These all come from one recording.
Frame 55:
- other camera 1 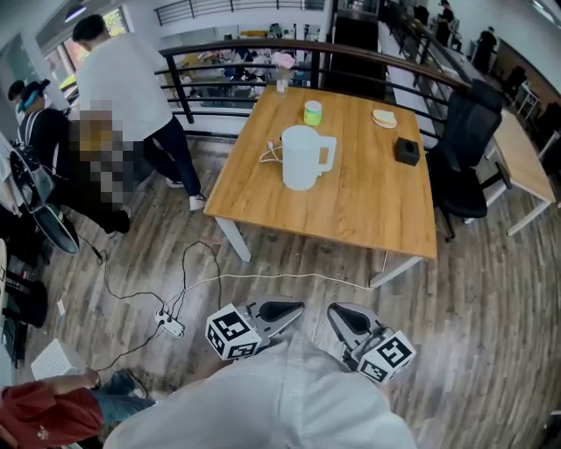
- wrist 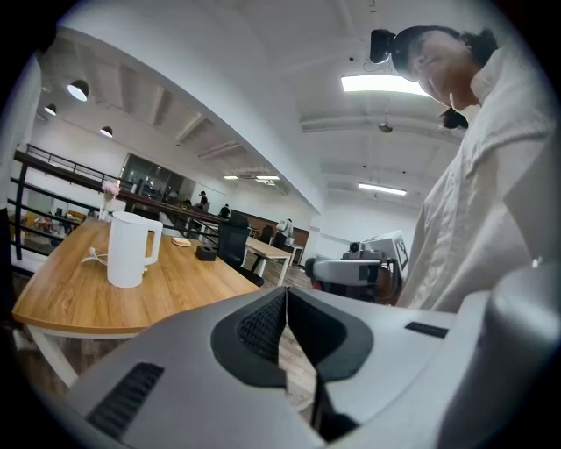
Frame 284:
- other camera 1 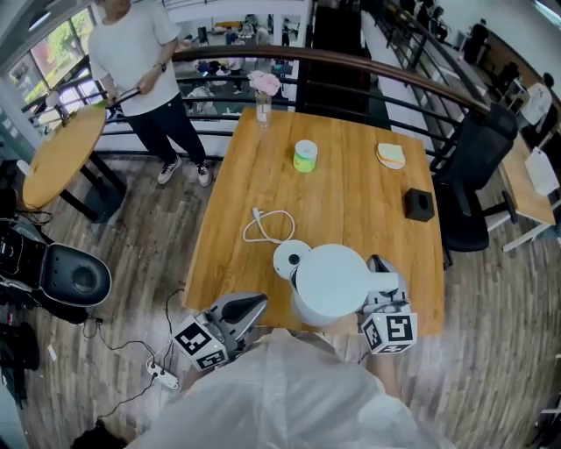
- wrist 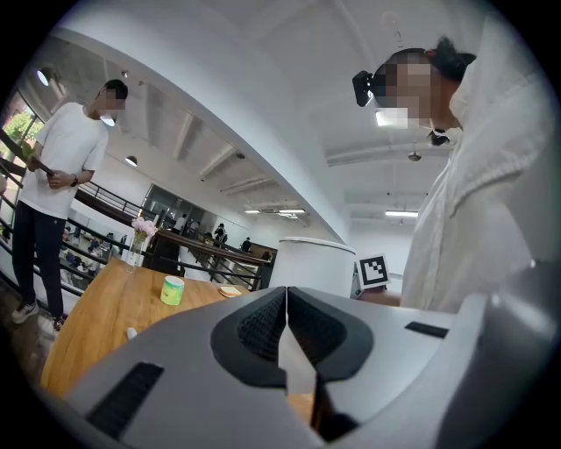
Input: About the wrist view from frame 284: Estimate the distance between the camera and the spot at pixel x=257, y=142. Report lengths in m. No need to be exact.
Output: 1.4m from the camera.
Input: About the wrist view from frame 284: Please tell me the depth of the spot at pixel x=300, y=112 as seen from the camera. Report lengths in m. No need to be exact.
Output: Depth: 2.0m.
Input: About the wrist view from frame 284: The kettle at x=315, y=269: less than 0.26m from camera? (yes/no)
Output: yes
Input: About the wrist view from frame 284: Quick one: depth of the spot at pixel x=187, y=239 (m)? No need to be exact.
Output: Somewhere near 1.0m.
